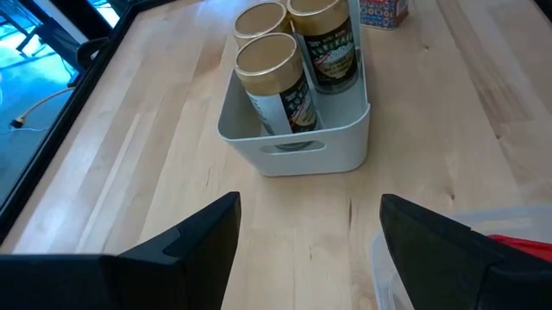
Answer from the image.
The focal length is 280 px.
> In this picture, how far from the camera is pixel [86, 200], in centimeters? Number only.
38.8
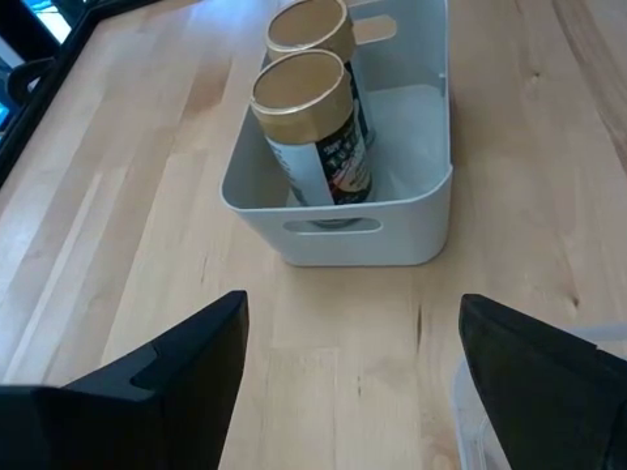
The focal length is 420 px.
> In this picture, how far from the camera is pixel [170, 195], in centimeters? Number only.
40.2
